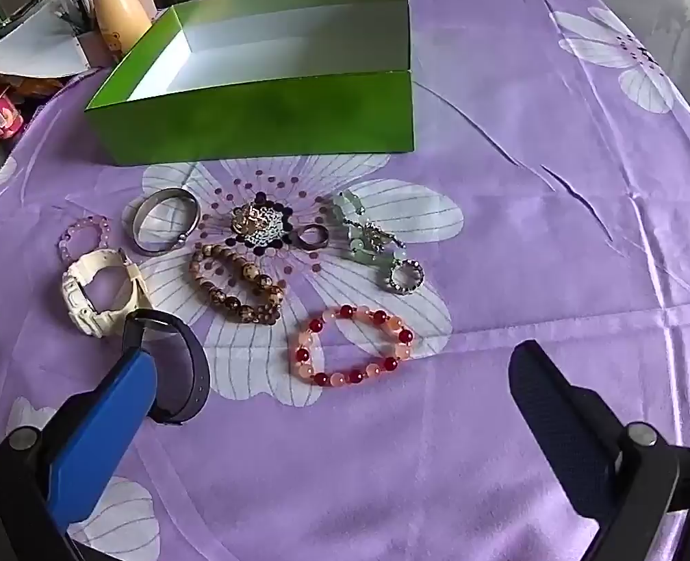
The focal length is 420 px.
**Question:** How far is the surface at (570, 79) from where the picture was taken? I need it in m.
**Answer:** Around 0.334 meters.

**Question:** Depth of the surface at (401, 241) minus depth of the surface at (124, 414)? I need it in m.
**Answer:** Around 0.183 meters.

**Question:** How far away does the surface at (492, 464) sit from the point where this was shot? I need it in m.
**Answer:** Around 0.196 meters.

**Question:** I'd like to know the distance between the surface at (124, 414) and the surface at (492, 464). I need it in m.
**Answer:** Around 0.179 meters.

